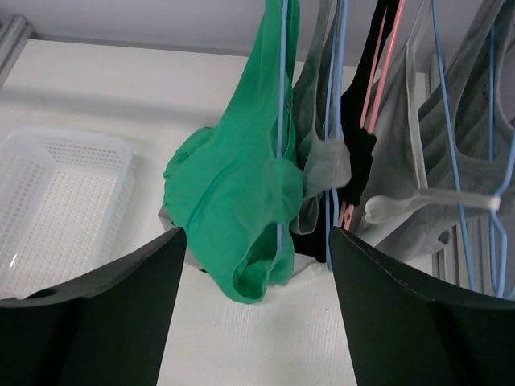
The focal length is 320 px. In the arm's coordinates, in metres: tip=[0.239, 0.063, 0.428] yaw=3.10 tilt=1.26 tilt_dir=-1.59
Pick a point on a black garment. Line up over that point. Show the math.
Black garment: pixel (360, 144)
Spot straight below the gripper: (276, 298)
Gap right in the image ~ 0.074 m
Gap up in the image ~ 0.087 m
Image right, in the arm's axes = (cos(yaw), sin(yaw)) = (cos(3.10), sin(3.10)) = (-0.999, 0.042)
Image up, in the arm's axes = (-sin(yaw), cos(yaw)) = (-0.042, -0.999)
Move = gap right * image right + gap up * image up = 0.074 * (-0.999, 0.042) + 0.087 * (-0.042, -0.999) = (-0.078, -0.084) m
Goal = tip + move = (0.239, 0.063) + (-0.078, -0.084) = (0.161, -0.021) m
Distance to move = sqrt((-0.078)**2 + (-0.084)**2) = 0.115 m
Lined up already (within 0.02 m)? 0.115 >= 0.02, so no
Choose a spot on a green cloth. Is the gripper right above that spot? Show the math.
Green cloth: pixel (229, 193)
Spot straight below the gripper: (276, 298)
Gap right in the image ~ -0.070 m
Gap up in the image ~ 0.154 m
Image right, in the arm's axes = (cos(yaw), sin(yaw)) = (cos(3.10), sin(3.10)) = (-0.999, 0.042)
Image up, in the arm's axes = (-sin(yaw), cos(yaw)) = (-0.042, -0.999)
Move = gap right * image right + gap up * image up = -0.070 * (-0.999, 0.042) + 0.154 * (-0.042, -0.999) = (0.063, -0.157) m
Goal = tip + move = (0.239, 0.063) + (0.063, -0.157) = (0.302, -0.094) m
Distance to move = sqrt(0.063**2 + (-0.157)**2) = 0.169 m
Lined up (within 0.02 m)? 0.169 >= 0.02, so no
